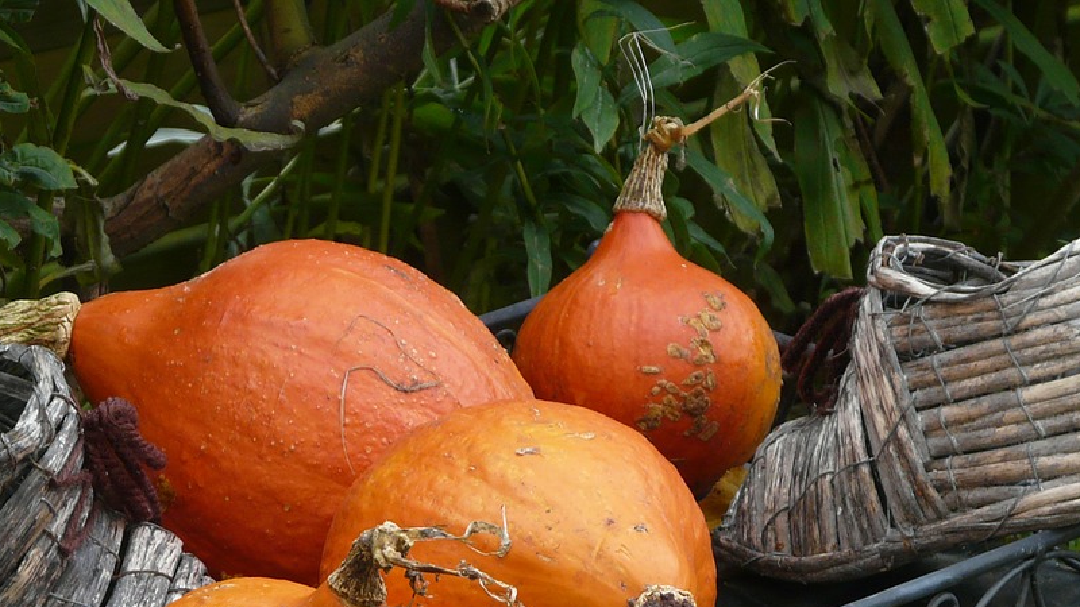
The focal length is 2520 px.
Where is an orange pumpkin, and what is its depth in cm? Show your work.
Location: (282, 389)
Endpoints: (141, 426), (486, 331)
Size in pixels = sqrt((486 - 141)^2 + (426 - 331)^2) = 358 px
Physical size: about 18.5 cm
Distance = focal length * physical size / size in pixels = 2520 * 18.5 / 358 = 130.2 cm
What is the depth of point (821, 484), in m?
1.37
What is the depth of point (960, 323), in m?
1.31
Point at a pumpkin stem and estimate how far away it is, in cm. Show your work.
Location: (394, 553)
Endpoints: (326, 584), (504, 529)
Size in pixels = sqrt((504 - 326)^2 + (584 - 529)^2) = 186 px
Physical size: about 8.0 cm
Distance = focal length * physical size / size in pixels = 2520 * 8.0 / 186 = 108.4 cm
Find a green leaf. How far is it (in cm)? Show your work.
Location: (212, 123)
Endpoints: (122, 84), (288, 149)
Size in pixels = sqrt((288 - 122)^2 + (149 - 84)^2) = 178 px
Physical size: about 10.2 cm
Distance = focal length * physical size / size in pixels = 2520 * 10.2 / 178 = 144.4 cm
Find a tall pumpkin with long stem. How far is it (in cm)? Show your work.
Location: (658, 336)
Endpoints: (620, 194), (716, 478)
Size in pixels = sqrt((716 - 620)^2 + (478 - 194)^2) = 300 px
Physical size: about 16.8 cm
Distance = focal length * physical size / size in pixels = 2520 * 16.8 / 300 = 141.1 cm
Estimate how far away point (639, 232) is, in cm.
143.9
